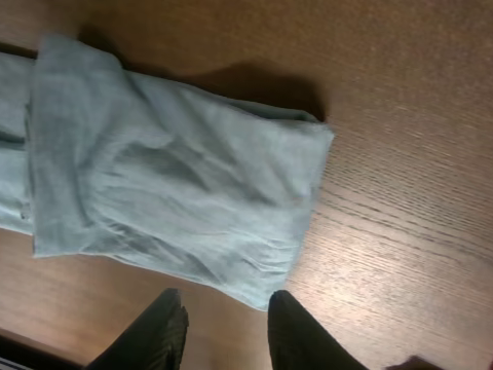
What depth would a depth sensor at the camera report for the grey garment at <176, 173>, in inches? No need to be exact.

9 inches

In the real world, how wide is the grey garment at <176, 173>, in inches? No need to be exact.

8 inches

